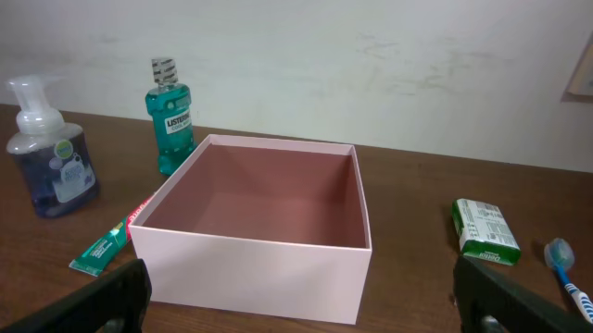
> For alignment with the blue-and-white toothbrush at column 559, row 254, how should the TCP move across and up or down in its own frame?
It's 29.3 cm right and 15.6 cm down in the gripper's frame.
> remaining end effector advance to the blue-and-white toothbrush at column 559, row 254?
Around 18.9 cm to go.
